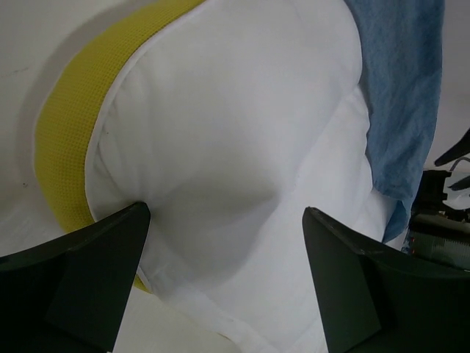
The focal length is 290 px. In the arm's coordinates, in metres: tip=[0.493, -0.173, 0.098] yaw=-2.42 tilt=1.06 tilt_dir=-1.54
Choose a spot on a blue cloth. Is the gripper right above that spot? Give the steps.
Blue cloth: at (408, 102)
Where the gripper would land: (223, 211)
Offset right in the image ~ 0.214 m
Offset up in the image ~ 0.072 m
Image right, in the arm's axes = (cos(yaw), sin(yaw)) = (cos(-2.42), sin(-2.42)) = (-0.751, -0.661)
Image up, in the arm's axes = (-sin(yaw), cos(yaw)) = (0.661, -0.751)
Move = offset right * image right + offset up * image up = 0.214 * (-0.751, -0.661) + 0.072 * (0.661, -0.751) = (-0.113, -0.196) m
Target = tip + move = (0.493, -0.173) + (-0.113, -0.196) = (0.380, -0.369) m
Length of the move = sqrt((-0.113)**2 + (-0.196)**2) = 0.226 m
Lined up (within 0.02 m)? 0.226 >= 0.02, so no
